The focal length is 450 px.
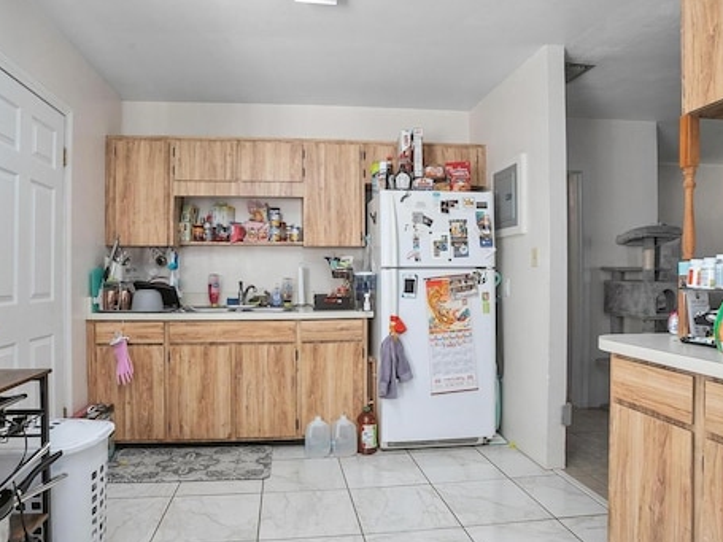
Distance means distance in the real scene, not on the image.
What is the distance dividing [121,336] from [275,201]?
156cm

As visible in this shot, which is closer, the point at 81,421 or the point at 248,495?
the point at 81,421

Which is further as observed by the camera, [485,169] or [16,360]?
[485,169]

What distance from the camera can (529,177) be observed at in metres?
2.97

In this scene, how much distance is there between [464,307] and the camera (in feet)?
10.1

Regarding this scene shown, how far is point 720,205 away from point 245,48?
560cm

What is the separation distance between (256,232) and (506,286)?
194 centimetres

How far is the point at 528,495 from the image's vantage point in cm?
242

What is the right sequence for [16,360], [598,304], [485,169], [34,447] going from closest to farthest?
[34,447]
[16,360]
[485,169]
[598,304]

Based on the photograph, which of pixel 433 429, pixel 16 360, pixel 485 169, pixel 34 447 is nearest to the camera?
pixel 34 447

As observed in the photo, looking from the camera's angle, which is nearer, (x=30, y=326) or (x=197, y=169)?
(x=30, y=326)

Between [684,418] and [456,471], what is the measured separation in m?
1.61

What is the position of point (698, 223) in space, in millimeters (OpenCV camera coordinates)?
(3824, -536, 5368)

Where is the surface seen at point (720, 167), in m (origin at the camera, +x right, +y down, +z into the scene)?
(4.11, -1.18, 5.44)

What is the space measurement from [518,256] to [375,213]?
1015mm

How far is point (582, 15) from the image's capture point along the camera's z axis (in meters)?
2.49

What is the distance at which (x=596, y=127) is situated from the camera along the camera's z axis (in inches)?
165

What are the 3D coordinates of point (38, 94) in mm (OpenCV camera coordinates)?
(-1707, -930, 2301)

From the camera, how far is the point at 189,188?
3.32m

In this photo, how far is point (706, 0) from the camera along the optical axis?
159 centimetres

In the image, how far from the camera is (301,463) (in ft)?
9.16

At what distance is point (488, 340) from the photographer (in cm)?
310

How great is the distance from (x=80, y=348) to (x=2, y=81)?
1.55 meters
